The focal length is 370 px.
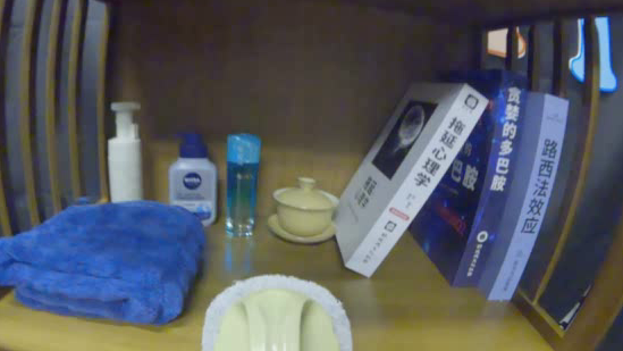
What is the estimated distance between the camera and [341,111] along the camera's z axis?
0.521m

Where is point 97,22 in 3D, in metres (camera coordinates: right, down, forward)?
(-0.279, -0.256, 0.406)

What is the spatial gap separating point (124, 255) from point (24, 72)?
0.746ft

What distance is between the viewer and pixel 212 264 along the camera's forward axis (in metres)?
0.375

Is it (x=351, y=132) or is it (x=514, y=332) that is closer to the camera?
(x=514, y=332)

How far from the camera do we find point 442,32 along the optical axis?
497mm

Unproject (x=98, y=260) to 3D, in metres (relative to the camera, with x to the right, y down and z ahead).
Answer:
(-0.162, 0.070, 0.243)

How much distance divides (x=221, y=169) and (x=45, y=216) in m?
0.248

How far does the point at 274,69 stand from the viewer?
1.624 feet

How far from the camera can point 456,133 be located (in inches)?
14.09

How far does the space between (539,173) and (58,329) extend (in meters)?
0.463

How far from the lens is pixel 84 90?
41.1cm

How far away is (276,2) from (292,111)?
184 mm

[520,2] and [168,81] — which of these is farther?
[168,81]

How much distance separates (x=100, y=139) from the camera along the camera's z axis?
45.0 centimetres

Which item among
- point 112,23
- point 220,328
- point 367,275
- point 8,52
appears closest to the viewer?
point 220,328

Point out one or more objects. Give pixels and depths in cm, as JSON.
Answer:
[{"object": "brush", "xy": [275, 340], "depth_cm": 13.5}, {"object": "saucer", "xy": [302, 236], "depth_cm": 43.9}, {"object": "white pump bottle", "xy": [125, 153], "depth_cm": 42.9}, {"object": "small white bottle", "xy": [193, 184], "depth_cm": 45.3}, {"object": "wooden countertop", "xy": [438, 340], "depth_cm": 28.1}, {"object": "blue bottle", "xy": [241, 182], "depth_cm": 43.8}]

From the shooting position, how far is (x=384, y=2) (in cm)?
45.3
